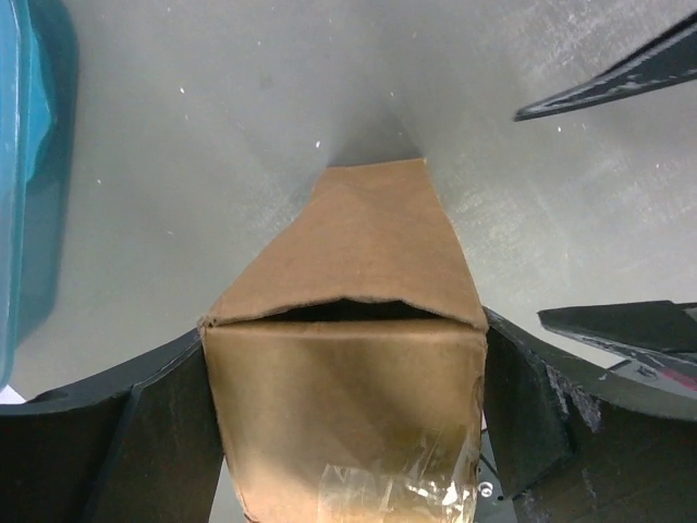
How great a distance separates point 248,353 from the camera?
0.103 metres

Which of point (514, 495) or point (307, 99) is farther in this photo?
point (307, 99)

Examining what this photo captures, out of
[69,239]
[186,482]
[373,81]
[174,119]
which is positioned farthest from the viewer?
[69,239]

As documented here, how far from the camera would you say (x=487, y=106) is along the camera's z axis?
29.2 centimetres

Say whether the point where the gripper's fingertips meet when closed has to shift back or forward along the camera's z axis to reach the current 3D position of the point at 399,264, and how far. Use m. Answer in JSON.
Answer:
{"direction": "back", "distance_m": 0.029}

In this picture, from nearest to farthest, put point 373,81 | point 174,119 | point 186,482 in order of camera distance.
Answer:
point 186,482 → point 373,81 → point 174,119

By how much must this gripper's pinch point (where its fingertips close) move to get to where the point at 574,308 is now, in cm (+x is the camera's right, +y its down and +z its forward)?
(10.3, 0.3, 5.0)

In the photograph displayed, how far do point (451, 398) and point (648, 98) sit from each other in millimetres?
285

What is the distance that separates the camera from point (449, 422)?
0.332ft

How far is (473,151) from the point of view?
0.995 ft

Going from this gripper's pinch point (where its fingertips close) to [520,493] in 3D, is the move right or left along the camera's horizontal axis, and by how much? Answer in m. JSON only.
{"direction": "right", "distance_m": 0.039}

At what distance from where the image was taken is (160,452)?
86 mm

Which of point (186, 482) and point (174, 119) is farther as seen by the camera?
point (174, 119)

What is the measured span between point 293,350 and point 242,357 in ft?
0.044

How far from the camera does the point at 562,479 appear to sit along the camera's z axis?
0.080 meters

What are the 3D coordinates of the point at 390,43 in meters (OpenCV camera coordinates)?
(0.024, -0.148, 0.285)

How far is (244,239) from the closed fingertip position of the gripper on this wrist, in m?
0.221

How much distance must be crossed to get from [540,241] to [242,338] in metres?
0.277

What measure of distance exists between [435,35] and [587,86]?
161mm

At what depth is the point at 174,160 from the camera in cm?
33.1

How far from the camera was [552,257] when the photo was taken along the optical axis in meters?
0.323

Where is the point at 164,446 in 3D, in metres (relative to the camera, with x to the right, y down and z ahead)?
(-0.039, 0.038, 0.088)

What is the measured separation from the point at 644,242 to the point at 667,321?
0.169 meters

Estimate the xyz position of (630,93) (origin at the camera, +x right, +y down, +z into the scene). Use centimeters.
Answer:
(9.2, -5.6, 14.1)

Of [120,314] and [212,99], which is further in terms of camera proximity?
[120,314]

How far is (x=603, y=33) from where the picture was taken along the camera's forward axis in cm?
26.9

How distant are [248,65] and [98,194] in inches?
6.55
